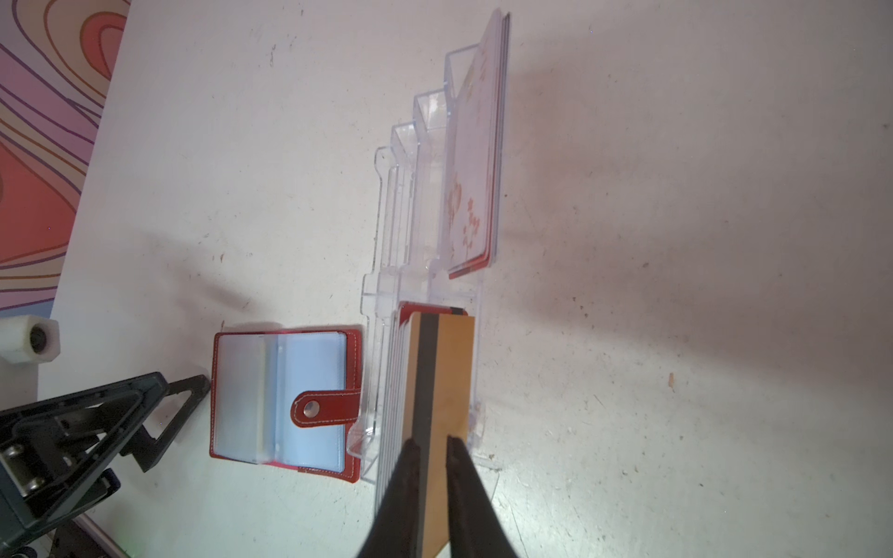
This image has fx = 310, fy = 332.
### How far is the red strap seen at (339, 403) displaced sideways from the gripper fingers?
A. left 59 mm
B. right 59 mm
A

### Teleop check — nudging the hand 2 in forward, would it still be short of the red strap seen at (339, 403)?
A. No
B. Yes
B

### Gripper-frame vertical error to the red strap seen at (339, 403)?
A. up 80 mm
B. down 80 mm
B

